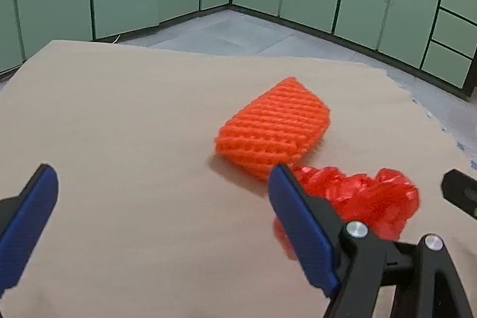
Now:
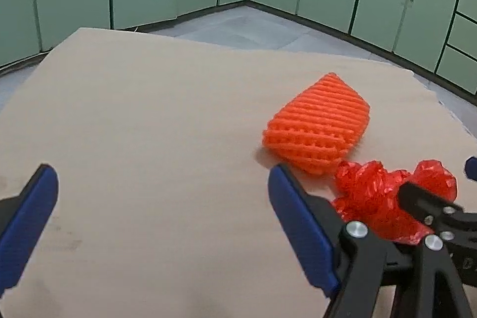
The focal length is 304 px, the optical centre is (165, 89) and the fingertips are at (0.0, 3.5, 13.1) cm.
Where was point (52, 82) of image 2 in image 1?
[23, 95]
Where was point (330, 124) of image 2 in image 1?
[283, 130]
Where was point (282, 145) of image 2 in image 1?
[233, 152]
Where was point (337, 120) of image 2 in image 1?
[291, 126]
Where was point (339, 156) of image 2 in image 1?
[292, 161]
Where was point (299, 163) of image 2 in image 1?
[251, 169]
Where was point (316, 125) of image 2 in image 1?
[268, 131]
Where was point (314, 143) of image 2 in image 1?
[264, 149]
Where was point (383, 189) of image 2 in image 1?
[337, 197]
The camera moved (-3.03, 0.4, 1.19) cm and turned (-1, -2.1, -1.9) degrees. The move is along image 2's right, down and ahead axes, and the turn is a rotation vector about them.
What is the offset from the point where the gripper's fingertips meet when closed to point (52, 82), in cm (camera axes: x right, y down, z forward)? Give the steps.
Same point in image 1: (23, 95)
Lens distortion: too large to triangulate
Depth by eye ≈ 34.3 cm
Right of the camera ≈ -13.3 cm
Down from the camera ≈ -0.8 cm
From the fingertips = (right, down, depth) - fingertips = (-13.3, -0.8, 34.3) - (0.0, 3.5, 13.1) = (-13.3, -4.3, 21.2) cm
If I closed now, would that point be between the fingertips? no
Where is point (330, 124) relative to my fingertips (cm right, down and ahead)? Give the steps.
Same point in image 1: (283, 130)
Lens distortion: too large to triangulate
Depth by eye ≈ 21.9 cm
Right of the camera ≈ 13.4 cm
Down from the camera ≈ 2.8 cm
From the fingertips = (right, down, depth) - fingertips = (13.4, 2.8, 21.9) - (0.0, 3.5, 13.1) = (13.4, -0.7, 8.8) cm
If I closed now, would that point be between the fingertips? no
